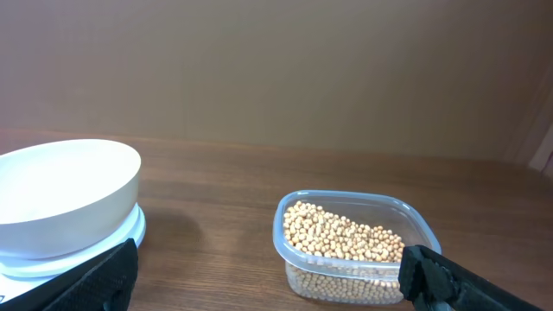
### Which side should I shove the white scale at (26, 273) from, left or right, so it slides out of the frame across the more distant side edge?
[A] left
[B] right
A

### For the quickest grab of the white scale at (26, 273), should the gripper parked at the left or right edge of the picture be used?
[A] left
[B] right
A

